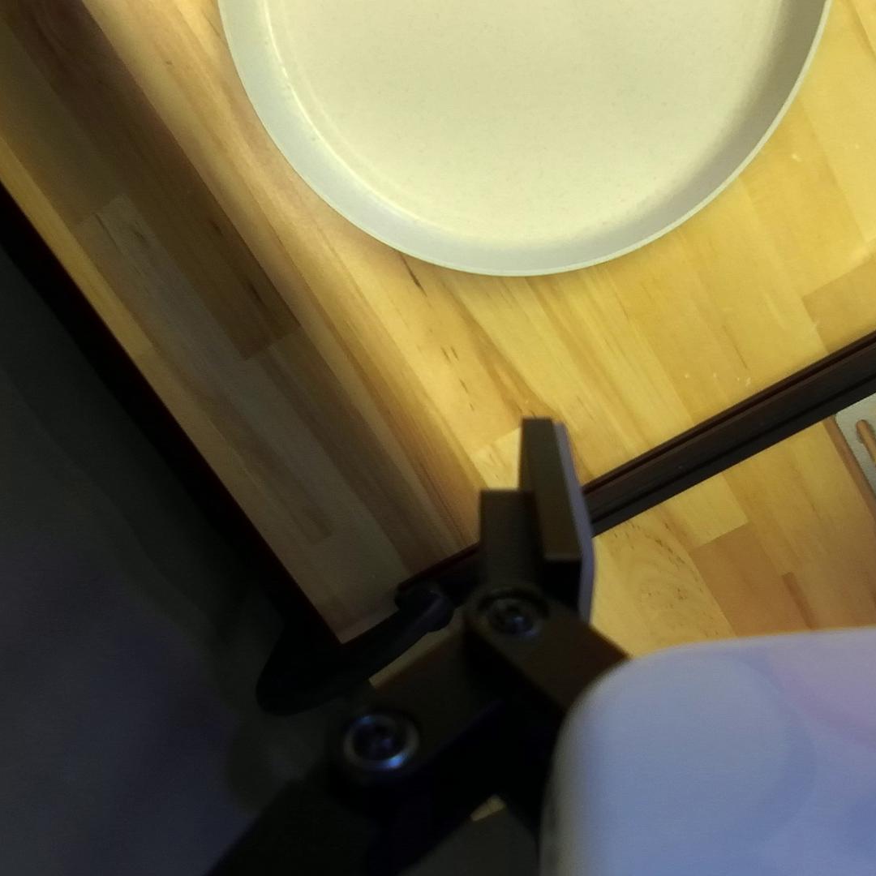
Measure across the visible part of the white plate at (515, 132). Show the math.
Physical size ≈ 21.2 cm
Edge pixels: (272, 137), (766, 137)
Apparent size = 766 − 272 = 494 px
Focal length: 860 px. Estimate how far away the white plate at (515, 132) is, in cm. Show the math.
Distance from the camera = focal length × physical size / apparent size = 860 × 21.2 / 494 = 36.9 cm
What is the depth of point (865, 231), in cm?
39.1
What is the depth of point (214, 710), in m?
0.473
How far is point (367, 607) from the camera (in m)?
0.474
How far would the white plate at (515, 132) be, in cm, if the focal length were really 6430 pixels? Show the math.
Distance from the camera = focal length × physical size / apparent size = 6430 × 21.2 / 494 = 275.9 cm
